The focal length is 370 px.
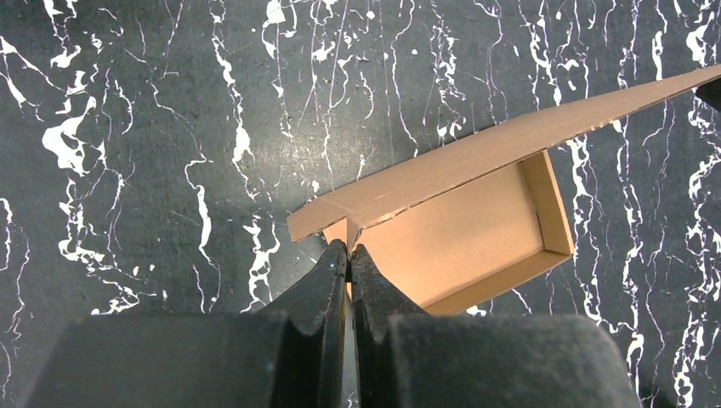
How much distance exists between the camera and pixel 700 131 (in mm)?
397

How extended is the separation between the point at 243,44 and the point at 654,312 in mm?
494

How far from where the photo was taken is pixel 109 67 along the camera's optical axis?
27.1 centimetres

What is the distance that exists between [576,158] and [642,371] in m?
0.249

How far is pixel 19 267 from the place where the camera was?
0.870 ft

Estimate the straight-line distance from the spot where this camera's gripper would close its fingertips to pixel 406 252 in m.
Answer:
0.183

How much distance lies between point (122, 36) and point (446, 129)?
27.0 cm

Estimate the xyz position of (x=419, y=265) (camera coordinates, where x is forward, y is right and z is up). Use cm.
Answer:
(32.8, 5.9, -5.2)

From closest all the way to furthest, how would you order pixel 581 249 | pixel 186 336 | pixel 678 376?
pixel 186 336 < pixel 581 249 < pixel 678 376

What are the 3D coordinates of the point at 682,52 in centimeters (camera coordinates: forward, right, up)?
(38.5, 34.8, 16.5)

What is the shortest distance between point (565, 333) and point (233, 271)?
0.962ft

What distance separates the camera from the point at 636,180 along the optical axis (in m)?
0.381

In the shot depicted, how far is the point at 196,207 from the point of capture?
290 millimetres

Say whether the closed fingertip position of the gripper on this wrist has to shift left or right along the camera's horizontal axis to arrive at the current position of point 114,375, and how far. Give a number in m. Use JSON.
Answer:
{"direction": "left", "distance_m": 0.018}

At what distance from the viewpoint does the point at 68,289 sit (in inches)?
10.75

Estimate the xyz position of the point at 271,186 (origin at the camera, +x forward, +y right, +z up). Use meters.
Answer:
(0.301, -0.067, 0.017)

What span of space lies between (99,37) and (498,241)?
368 millimetres

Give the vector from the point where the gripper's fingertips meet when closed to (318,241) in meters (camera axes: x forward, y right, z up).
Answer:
(0.163, -0.028, -0.011)

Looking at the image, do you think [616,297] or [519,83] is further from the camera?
[616,297]

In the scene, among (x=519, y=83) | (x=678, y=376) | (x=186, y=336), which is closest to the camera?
(x=186, y=336)

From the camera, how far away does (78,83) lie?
0.876ft

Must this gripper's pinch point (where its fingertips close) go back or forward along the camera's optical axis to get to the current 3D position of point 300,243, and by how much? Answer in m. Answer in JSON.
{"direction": "forward", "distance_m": 0.159}

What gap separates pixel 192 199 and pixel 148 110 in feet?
0.246

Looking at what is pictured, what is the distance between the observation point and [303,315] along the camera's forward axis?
77 mm

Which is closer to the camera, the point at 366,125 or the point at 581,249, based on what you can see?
the point at 366,125

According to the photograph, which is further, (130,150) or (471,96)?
(471,96)

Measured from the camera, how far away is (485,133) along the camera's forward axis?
0.306 m
